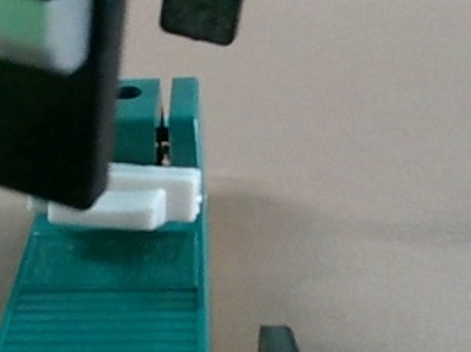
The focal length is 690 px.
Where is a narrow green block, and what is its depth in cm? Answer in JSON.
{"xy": [110, 303], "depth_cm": 14.4}
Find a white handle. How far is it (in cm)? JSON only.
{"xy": [131, 198], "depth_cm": 14.9}
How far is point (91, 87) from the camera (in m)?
0.112
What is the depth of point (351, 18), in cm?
38.6
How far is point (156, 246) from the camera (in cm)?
15.9
